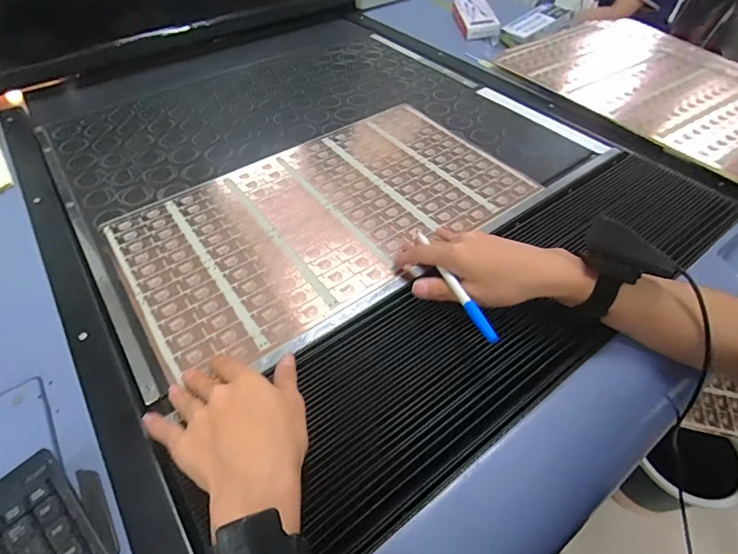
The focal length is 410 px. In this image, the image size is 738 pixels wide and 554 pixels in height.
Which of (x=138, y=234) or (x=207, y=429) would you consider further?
(x=138, y=234)

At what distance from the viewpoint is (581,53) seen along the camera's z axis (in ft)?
2.60

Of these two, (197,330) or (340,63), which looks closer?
(197,330)

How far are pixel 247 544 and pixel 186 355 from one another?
0.25 m

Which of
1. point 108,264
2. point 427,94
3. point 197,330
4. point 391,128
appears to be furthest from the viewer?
point 427,94

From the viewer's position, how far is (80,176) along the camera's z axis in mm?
595

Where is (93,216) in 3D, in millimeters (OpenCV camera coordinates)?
(-362, -79, 540)

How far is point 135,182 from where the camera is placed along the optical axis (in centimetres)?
58.7

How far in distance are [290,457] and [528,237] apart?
0.39m

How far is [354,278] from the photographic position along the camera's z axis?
46.8 cm

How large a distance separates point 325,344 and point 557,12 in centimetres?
93.1

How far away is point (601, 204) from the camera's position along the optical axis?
55.1 cm

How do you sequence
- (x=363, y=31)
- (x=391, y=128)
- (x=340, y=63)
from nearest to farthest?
(x=391, y=128) → (x=340, y=63) → (x=363, y=31)

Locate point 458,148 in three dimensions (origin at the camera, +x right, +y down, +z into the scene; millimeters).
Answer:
(136, -196, 628)

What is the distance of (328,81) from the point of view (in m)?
0.77

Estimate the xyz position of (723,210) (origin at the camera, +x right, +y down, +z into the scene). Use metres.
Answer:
(0.454, -0.085, 0.528)

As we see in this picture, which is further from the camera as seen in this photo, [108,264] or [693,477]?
[693,477]

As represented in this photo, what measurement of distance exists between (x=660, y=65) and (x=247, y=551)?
0.97 metres

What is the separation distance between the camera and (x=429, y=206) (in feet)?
1.79

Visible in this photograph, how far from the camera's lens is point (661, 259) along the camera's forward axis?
1.174 ft

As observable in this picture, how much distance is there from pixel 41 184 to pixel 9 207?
0.05 m

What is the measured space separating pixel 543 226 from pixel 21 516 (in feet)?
1.88

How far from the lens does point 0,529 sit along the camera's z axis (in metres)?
0.29
